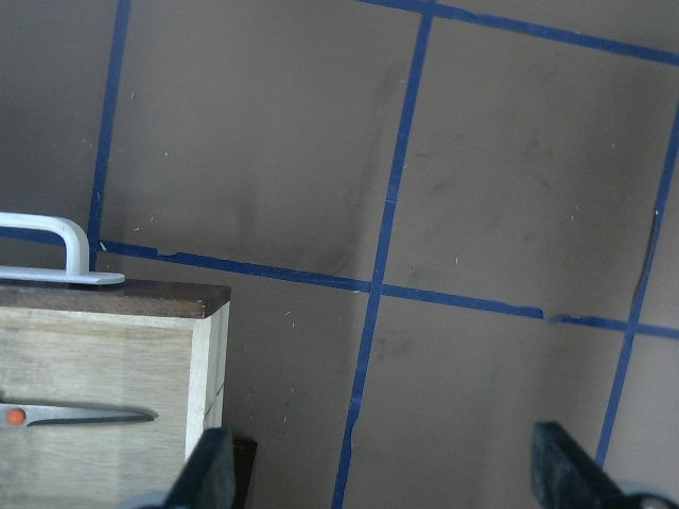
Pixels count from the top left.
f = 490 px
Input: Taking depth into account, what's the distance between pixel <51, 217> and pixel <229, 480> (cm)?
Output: It comes to 19.1 cm.
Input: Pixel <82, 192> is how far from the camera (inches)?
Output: 16.0 in or so.
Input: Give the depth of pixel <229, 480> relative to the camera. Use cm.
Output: It's 14.2 cm away.
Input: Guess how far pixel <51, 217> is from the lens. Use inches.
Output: Estimated at 10.3 in.
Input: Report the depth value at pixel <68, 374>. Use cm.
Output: About 30.1 cm from the camera.
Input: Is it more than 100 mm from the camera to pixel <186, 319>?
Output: yes
